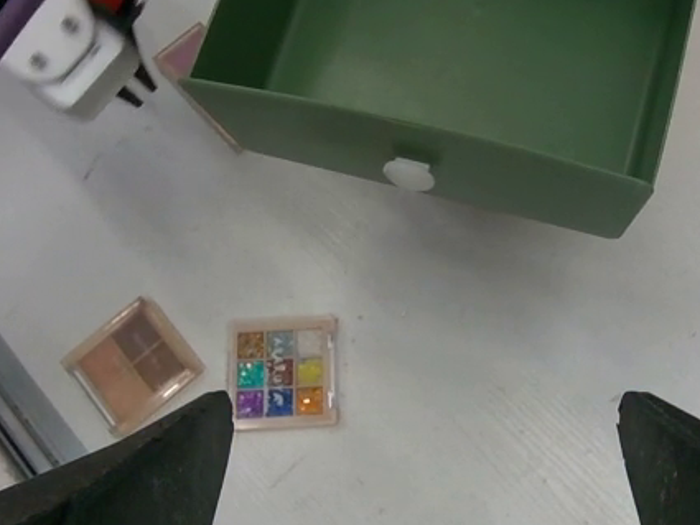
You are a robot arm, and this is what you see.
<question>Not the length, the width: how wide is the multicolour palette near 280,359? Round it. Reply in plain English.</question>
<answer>The multicolour palette near 280,359: about 3 inches.</answer>
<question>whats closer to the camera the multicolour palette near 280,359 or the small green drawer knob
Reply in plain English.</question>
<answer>It's the small green drawer knob.</answer>
